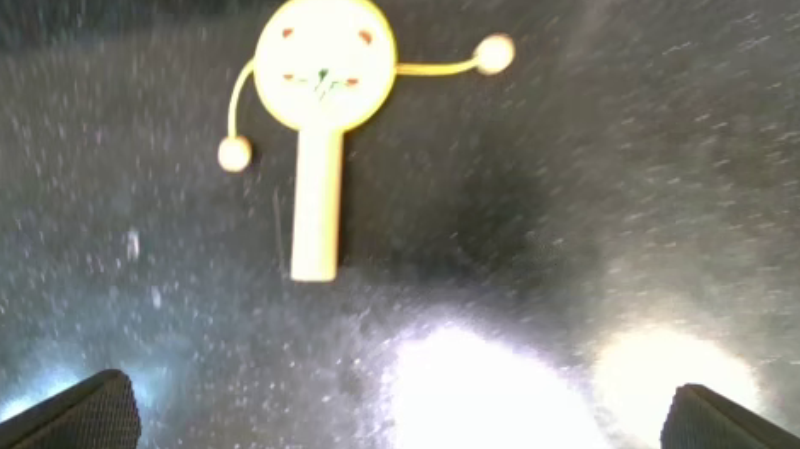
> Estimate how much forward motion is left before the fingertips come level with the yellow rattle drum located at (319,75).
119 mm
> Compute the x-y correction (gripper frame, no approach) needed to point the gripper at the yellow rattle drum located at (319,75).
31 mm left, 25 mm up
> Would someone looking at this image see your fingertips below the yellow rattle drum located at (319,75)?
yes
